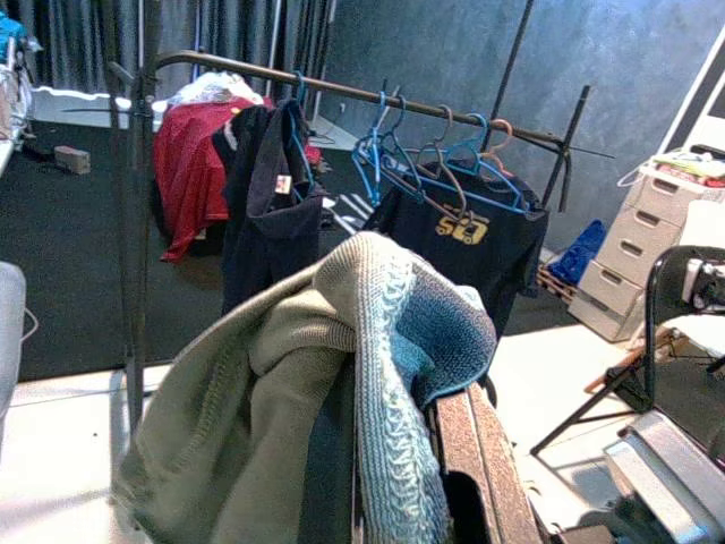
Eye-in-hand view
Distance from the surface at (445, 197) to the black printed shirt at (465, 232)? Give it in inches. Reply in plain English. About 3.6 inches.
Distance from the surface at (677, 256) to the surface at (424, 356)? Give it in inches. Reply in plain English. About 48.0 inches.
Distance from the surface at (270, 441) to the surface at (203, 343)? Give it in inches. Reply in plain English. About 1.4 inches.
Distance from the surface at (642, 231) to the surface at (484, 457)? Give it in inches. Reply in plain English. About 75.0 inches.
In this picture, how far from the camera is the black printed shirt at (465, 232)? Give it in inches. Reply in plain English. 40.4 inches.
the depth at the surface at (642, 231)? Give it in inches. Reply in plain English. Estimated at 66.1 inches.
